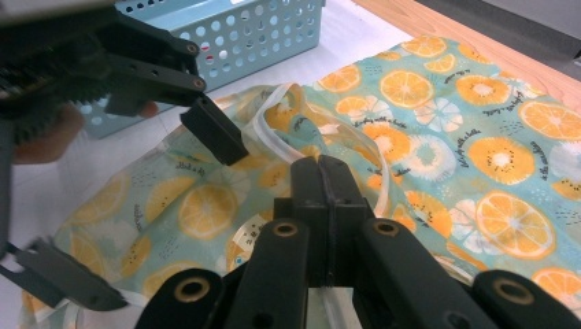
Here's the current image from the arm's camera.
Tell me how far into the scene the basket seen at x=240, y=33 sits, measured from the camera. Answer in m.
0.286 metres.
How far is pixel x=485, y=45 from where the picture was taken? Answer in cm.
Maybe 36.9 centimetres.
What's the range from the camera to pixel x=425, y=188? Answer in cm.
Pixel x=425, y=188 sits about 23.4 centimetres away.
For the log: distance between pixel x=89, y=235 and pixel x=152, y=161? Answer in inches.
It comes to 2.7 inches.
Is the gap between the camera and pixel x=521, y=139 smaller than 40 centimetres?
yep
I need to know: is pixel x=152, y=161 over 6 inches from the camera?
yep
